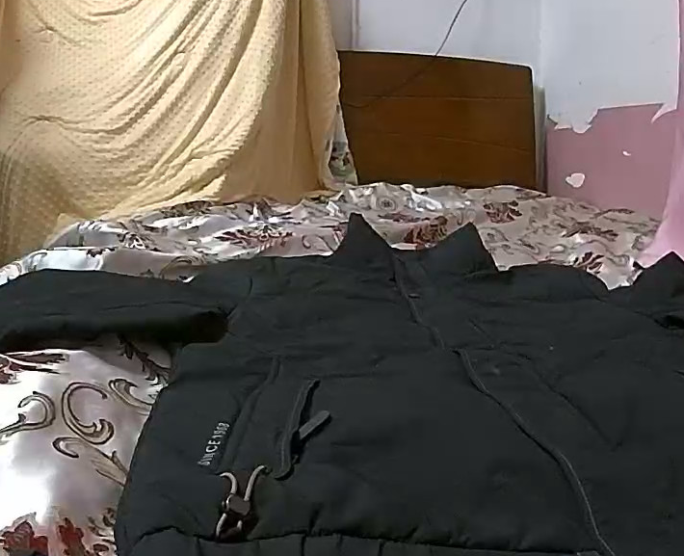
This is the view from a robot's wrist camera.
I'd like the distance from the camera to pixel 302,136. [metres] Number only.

1.91

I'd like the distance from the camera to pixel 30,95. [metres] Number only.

1.41

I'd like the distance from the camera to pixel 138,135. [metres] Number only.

1.47

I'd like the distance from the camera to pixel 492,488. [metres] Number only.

0.26

